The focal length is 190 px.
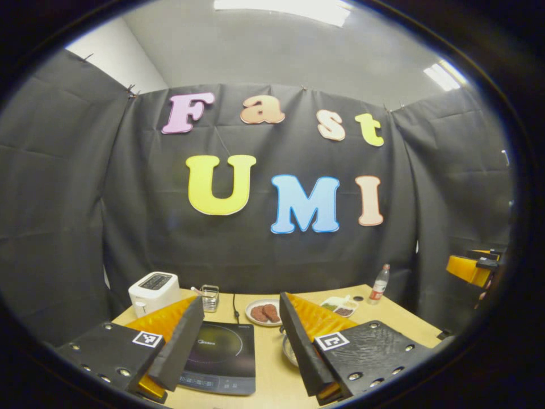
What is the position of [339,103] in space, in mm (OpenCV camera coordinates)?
(517, -813, 1050)

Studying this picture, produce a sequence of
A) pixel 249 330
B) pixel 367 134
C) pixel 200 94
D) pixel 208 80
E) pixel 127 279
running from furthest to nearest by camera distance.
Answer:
pixel 208 80 → pixel 367 134 → pixel 200 94 → pixel 127 279 → pixel 249 330

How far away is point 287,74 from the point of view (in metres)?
1.44

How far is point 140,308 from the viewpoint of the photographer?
0.39m

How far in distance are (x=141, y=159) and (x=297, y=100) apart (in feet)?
3.32

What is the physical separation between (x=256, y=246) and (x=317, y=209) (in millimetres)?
383

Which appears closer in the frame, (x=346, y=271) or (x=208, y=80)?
(x=346, y=271)

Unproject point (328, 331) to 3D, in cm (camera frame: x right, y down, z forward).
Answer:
(3.8, 8.6, 8.1)

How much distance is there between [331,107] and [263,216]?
37.39 inches

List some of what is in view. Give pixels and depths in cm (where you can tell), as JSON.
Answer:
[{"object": "pot", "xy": [288, 349]}, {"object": "toaster", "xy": [154, 291], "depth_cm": 44.7}, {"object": "cooktop", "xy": [222, 355]}]

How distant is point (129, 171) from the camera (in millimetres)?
750

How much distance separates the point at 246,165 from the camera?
2.881 ft

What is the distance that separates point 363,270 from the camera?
98.8 centimetres

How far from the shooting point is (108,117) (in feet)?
2.06

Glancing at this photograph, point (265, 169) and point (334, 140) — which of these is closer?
point (265, 169)

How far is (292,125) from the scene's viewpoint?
0.95 metres

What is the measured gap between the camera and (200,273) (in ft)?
2.65

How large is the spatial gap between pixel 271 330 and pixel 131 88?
190.9 cm
